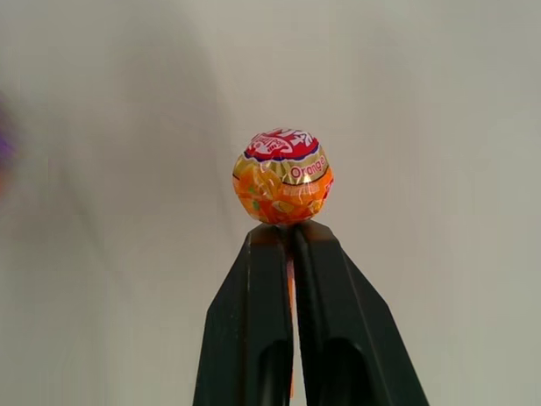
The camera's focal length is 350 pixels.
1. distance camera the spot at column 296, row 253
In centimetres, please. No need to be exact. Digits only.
8
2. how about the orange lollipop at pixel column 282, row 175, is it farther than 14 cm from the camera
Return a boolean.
False
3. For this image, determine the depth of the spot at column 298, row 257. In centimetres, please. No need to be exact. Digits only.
8
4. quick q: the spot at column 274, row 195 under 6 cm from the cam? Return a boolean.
False
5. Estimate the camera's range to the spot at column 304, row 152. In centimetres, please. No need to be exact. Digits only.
9
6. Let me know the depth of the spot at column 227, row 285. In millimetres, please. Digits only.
70
